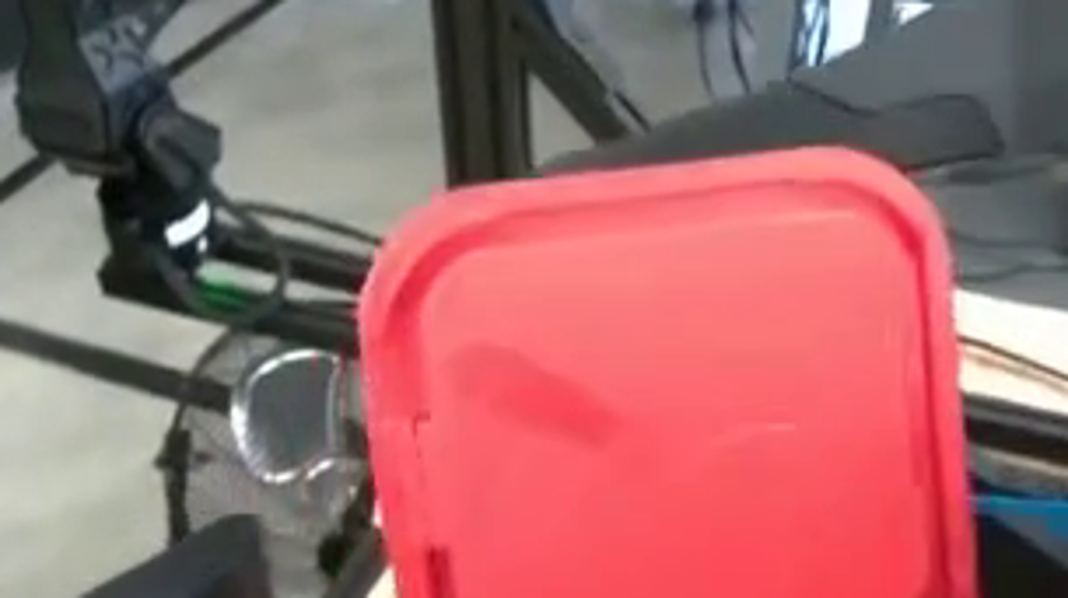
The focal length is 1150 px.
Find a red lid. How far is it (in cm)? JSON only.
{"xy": [663, 403], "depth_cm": 8.6}
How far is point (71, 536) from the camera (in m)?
1.70
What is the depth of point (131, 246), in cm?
70.0
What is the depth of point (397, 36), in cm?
291.7
